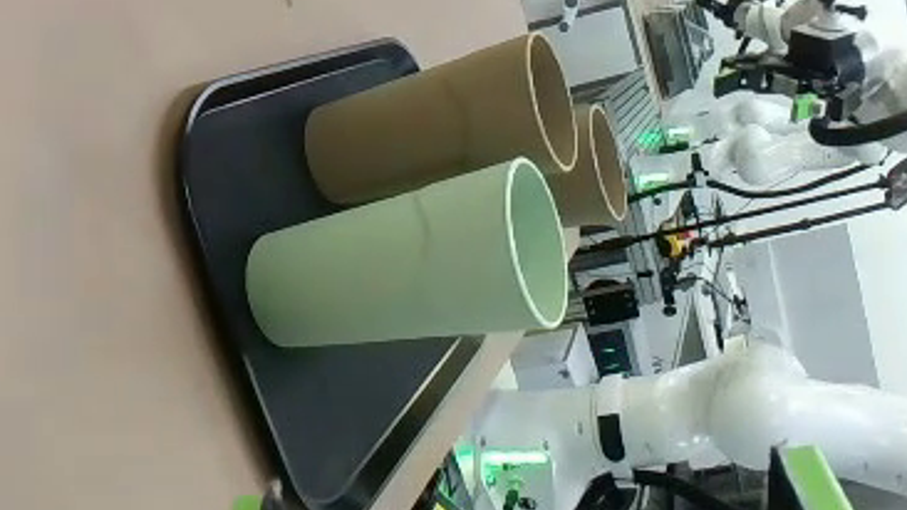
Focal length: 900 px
Width-wise, the mint cup comes in at 7.2 centimetres.
Measured end to end, the mint cup is approximately 16.6 centimetres.
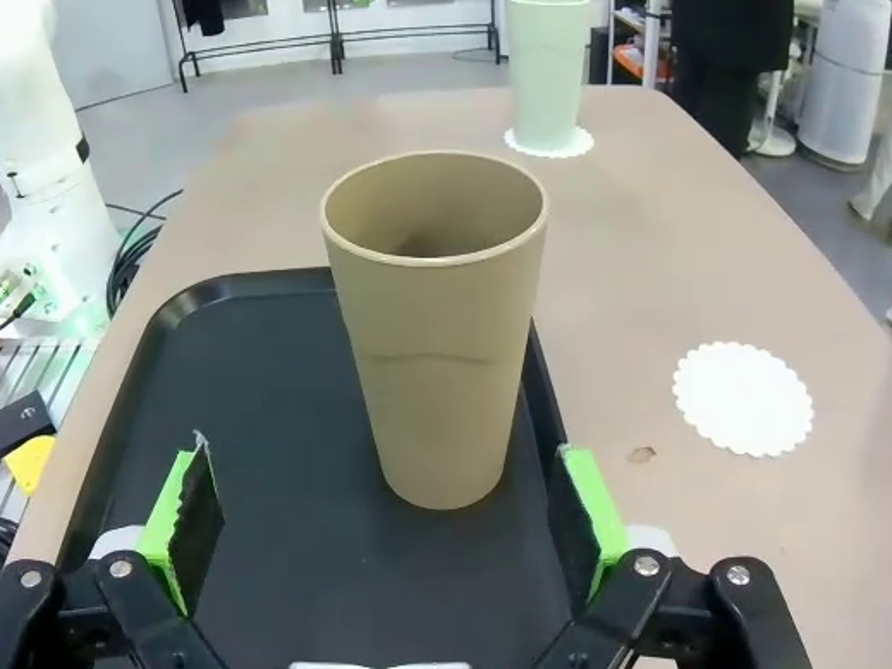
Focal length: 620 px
Width-wise, the tan cup comes in at 7.1 centimetres.
